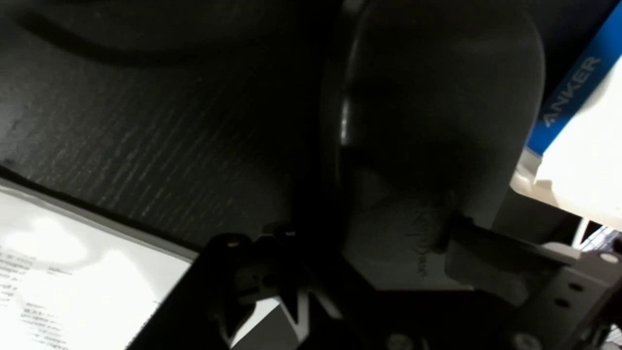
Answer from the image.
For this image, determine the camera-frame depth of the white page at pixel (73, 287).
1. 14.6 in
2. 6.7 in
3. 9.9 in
2. 6.7 in
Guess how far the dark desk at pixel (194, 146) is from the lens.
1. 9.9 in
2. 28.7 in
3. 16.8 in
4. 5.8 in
4. 5.8 in
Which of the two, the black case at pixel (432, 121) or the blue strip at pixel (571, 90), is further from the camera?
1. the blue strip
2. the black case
1. the blue strip
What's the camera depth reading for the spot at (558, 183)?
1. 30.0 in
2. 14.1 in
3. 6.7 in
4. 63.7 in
3. 6.7 in
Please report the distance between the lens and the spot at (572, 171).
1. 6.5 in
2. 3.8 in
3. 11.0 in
1. 6.5 in
